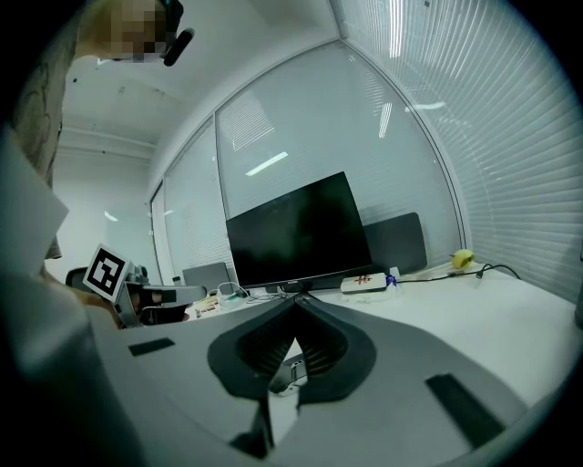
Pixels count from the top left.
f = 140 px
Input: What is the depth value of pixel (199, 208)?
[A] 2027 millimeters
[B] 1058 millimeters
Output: [B]
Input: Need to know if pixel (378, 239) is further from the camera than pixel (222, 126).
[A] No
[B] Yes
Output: [A]
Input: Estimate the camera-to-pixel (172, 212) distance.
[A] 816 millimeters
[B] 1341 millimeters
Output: [B]
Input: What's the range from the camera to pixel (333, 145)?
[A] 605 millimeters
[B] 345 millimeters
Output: [A]
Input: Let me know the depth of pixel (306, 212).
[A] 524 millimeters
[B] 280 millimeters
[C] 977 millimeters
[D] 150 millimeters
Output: [A]
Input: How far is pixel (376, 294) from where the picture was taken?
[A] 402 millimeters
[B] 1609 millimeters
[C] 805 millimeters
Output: [A]
